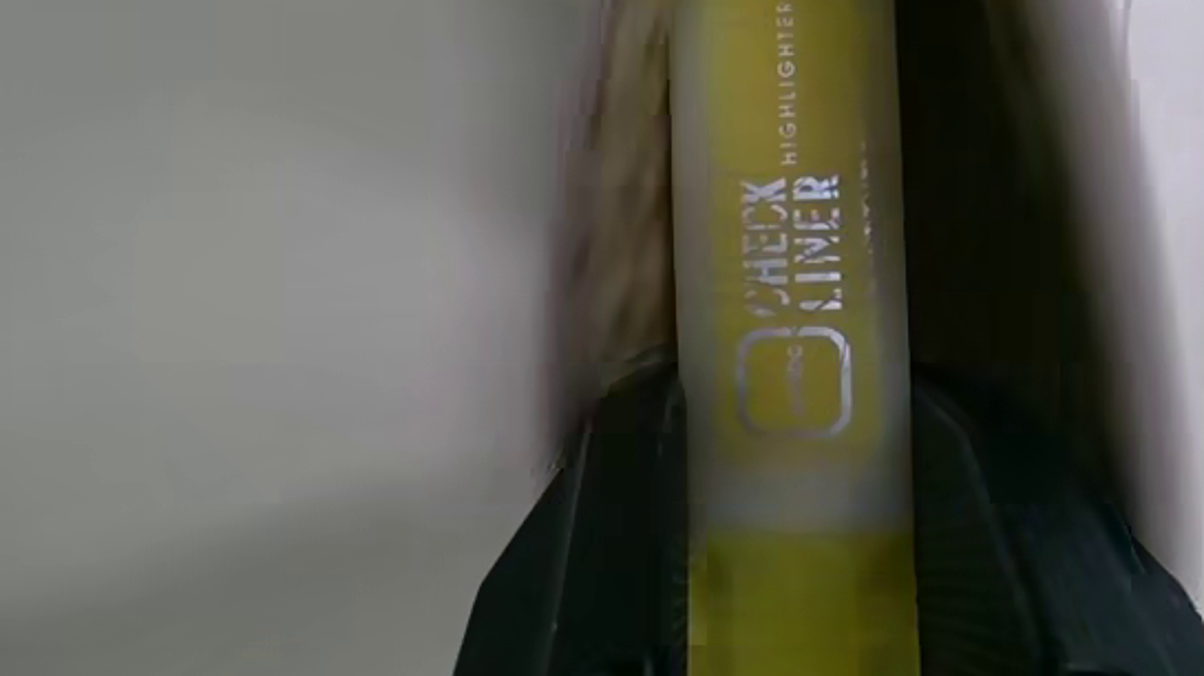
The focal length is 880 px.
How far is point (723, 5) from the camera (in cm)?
9.1
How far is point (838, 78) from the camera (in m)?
0.089
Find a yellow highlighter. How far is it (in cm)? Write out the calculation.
Pixel: (791, 303)
Edge pixels: (680, 337), (907, 332)
Span in pixels = √((907 - 680)² + (337 - 332)²) = 227 px
Real span ≈ 2.3 cm
Distance = focal length · real span / span in pixels = 880 · 2.3 / 227 = 8.9 cm
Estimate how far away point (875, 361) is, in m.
0.087
